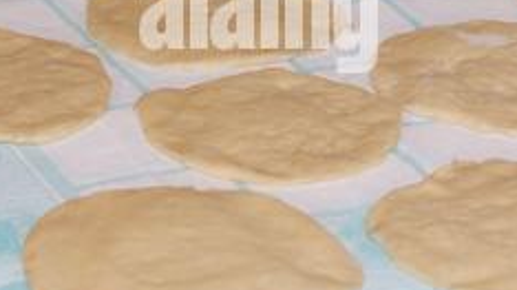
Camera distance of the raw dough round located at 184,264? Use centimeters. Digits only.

104.8

